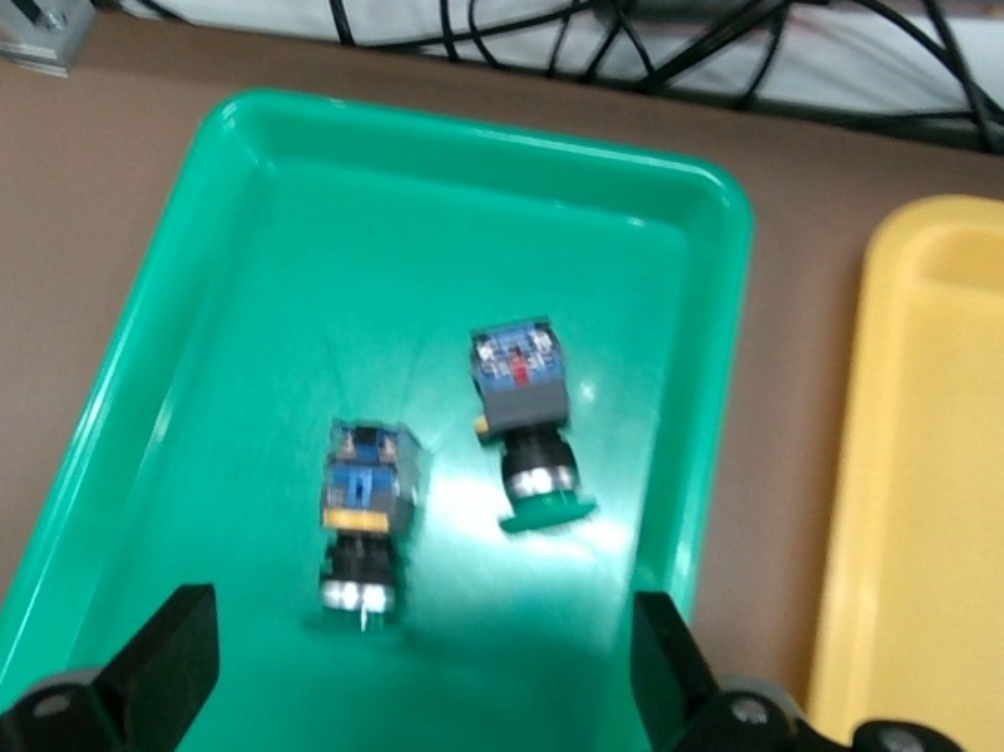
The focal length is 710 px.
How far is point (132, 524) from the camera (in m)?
0.30
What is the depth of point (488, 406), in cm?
25.6
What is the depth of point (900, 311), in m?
0.27
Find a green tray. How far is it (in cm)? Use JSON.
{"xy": [336, 245], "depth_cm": 32.9}
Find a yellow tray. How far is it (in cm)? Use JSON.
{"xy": [937, 634], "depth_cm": 26.0}
